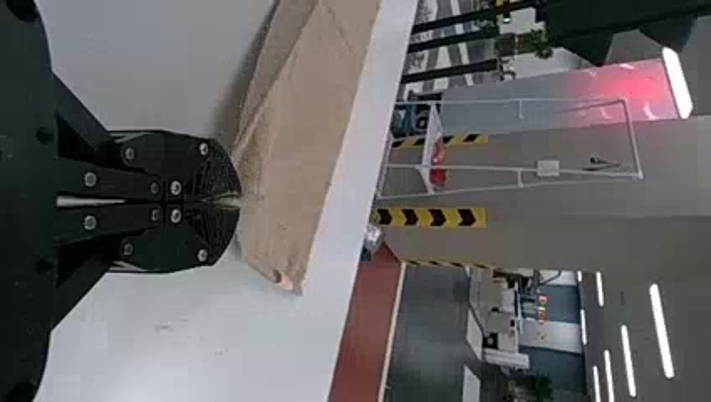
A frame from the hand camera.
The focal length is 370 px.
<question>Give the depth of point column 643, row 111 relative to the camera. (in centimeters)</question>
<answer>227.1</answer>
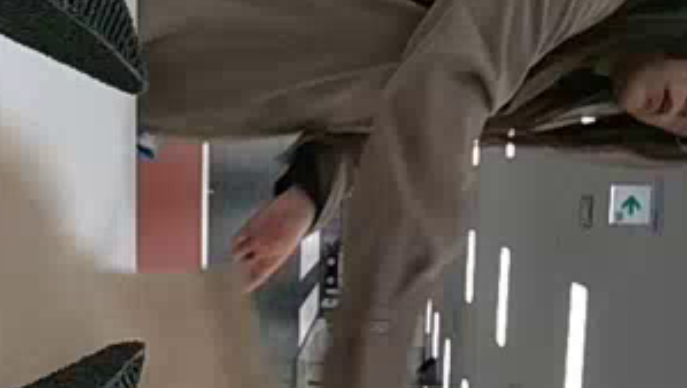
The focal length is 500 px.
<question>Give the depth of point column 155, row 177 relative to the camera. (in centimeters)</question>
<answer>248.3</answer>
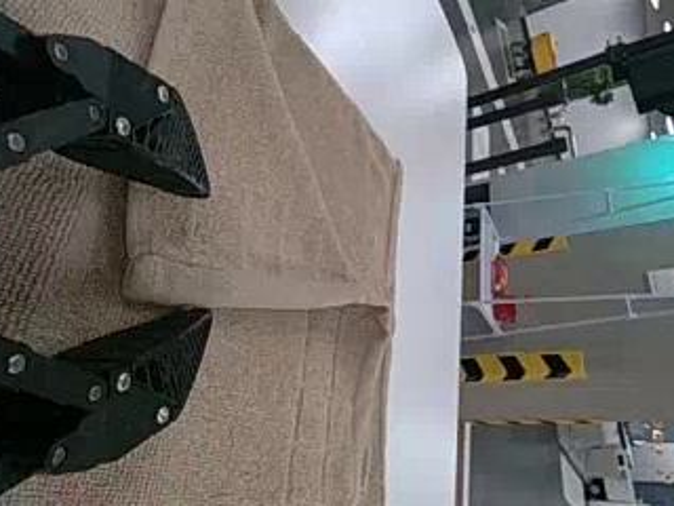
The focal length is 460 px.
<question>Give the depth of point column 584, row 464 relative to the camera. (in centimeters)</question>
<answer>690.4</answer>
